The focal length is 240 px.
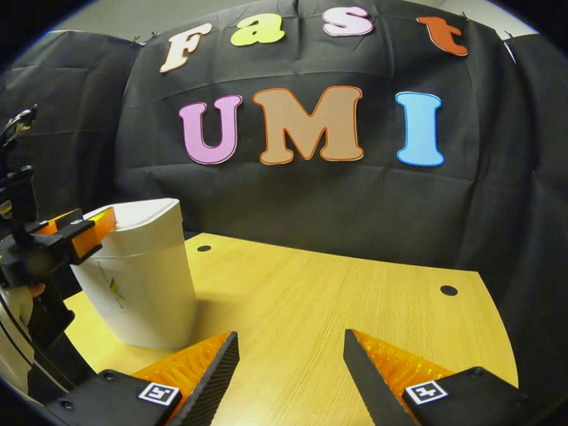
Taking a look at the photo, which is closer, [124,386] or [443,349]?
[124,386]

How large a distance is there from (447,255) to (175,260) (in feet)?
2.534

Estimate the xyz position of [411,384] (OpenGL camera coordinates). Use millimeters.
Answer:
(55, -79, -65)

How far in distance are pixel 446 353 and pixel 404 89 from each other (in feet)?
2.578

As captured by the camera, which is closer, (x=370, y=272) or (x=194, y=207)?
(x=370, y=272)

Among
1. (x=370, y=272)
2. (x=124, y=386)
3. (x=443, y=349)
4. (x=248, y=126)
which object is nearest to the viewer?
(x=124, y=386)

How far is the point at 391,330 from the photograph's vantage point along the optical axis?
0.374m

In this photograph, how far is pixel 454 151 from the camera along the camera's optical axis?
578 millimetres

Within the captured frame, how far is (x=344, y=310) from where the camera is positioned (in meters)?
0.449

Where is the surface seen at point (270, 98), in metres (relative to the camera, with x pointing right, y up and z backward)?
(-0.045, 0.435, -0.718)

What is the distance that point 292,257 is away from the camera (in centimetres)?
71.3

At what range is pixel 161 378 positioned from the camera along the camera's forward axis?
72mm

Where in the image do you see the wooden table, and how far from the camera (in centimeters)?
(339, 313), 44.1 centimeters

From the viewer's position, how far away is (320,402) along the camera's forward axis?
0.750ft

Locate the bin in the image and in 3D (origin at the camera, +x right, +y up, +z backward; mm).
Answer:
(143, 285), at (-211, -113, -297)

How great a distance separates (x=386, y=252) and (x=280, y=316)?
0.451m

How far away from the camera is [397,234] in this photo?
2.278 feet

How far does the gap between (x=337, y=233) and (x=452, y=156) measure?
0.473 meters

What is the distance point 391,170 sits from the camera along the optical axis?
66.1cm
